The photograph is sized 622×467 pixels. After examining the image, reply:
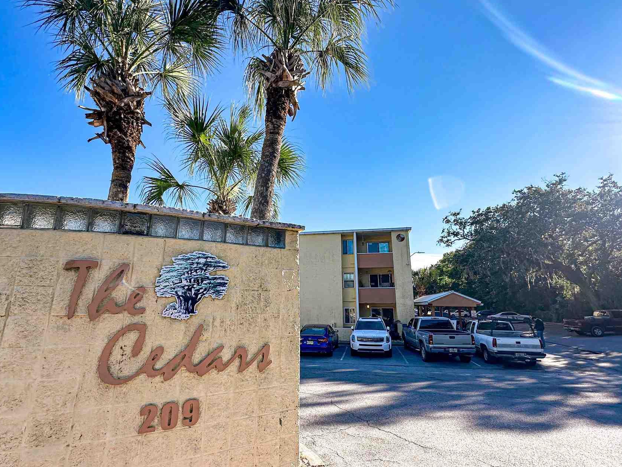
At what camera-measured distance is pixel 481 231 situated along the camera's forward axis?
30039 mm

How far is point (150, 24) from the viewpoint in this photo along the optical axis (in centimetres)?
596

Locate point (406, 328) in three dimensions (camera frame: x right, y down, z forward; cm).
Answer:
(511, 508, 1792)

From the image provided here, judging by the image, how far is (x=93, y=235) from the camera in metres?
2.86

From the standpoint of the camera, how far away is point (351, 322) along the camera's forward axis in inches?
929

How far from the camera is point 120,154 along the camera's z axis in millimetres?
5687

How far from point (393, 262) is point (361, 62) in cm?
1812

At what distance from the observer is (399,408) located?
6930mm

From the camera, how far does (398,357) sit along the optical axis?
15.0 m

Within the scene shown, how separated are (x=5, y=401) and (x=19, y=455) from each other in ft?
1.34

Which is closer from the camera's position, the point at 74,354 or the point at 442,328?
the point at 74,354

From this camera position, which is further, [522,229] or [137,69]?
[522,229]

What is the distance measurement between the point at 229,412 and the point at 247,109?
7027mm

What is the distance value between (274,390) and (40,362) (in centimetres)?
212

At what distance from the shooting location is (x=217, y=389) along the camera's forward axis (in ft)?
10.6

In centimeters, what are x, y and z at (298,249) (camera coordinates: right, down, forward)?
(-15, 19, 390)

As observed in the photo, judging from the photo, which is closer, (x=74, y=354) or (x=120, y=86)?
(x=74, y=354)

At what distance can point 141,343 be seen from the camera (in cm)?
292

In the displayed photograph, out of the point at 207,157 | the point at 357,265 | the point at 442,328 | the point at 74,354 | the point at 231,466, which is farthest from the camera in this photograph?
the point at 357,265

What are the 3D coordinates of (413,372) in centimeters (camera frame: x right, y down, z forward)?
(338, 461, 1109)

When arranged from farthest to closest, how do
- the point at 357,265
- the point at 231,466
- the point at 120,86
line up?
the point at 357,265 → the point at 120,86 → the point at 231,466

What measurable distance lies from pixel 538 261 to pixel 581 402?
23544 millimetres

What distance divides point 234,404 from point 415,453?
3067mm
